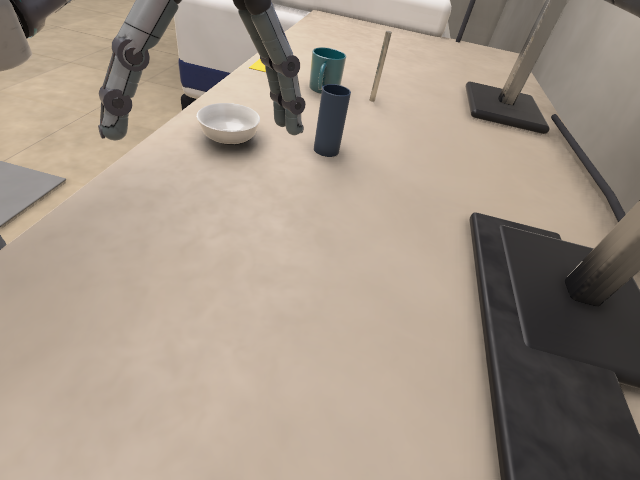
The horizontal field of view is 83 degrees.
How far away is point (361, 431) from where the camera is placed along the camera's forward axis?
1.230 ft

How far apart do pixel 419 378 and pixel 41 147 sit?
2.210 meters

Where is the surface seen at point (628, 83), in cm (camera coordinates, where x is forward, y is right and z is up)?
(141.7, 121.2, 61.5)

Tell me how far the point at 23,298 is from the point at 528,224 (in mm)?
800

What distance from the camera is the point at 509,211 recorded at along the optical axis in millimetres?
711

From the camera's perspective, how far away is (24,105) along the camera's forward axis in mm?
2129

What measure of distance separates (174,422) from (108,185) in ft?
1.367

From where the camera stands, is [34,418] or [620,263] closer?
[34,418]

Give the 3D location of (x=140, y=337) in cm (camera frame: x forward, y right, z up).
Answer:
(41.5, -20.6, -11.2)

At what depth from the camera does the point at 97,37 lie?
3.075 meters

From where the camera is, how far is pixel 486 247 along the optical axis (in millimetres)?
586

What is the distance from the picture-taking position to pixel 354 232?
600mm

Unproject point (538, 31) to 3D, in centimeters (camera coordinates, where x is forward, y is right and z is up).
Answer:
(94.9, 57.5, 54.8)

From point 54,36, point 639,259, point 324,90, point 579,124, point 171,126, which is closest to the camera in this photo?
point 639,259

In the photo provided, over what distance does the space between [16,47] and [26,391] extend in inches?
14.29

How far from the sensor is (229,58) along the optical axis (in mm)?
1876

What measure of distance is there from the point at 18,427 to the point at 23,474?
0.044 meters

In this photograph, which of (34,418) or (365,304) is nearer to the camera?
(34,418)

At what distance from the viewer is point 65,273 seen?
46.2 cm

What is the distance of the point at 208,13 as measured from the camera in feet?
5.765

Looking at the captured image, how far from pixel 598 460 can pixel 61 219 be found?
72.6cm

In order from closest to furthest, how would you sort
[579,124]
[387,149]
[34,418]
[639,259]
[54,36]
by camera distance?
1. [34,418]
2. [639,259]
3. [387,149]
4. [579,124]
5. [54,36]
